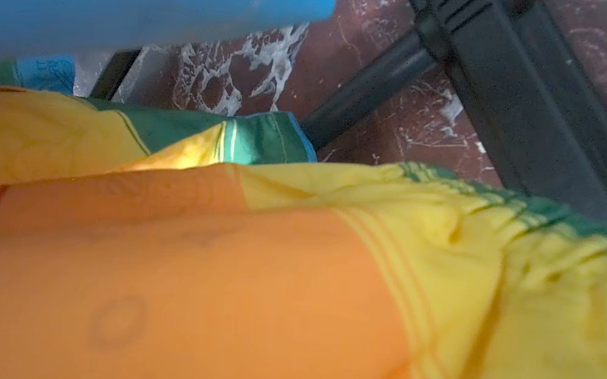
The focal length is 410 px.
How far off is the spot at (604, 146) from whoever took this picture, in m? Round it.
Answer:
0.16
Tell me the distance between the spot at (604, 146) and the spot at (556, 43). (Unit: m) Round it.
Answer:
0.04
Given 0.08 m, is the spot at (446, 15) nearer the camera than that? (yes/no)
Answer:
No.
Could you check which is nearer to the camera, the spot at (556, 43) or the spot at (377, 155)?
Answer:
spot at (556, 43)
